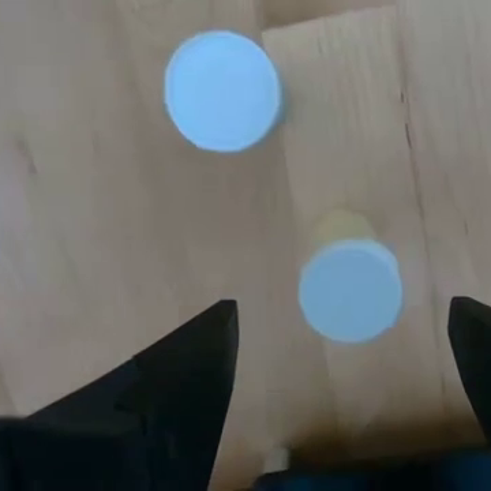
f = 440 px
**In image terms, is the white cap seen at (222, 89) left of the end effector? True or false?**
true

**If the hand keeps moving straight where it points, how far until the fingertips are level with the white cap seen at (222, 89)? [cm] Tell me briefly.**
It's 0.6 centimeters.

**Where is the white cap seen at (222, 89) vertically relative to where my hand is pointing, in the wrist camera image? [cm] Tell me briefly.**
It's 5.4 centimeters up.

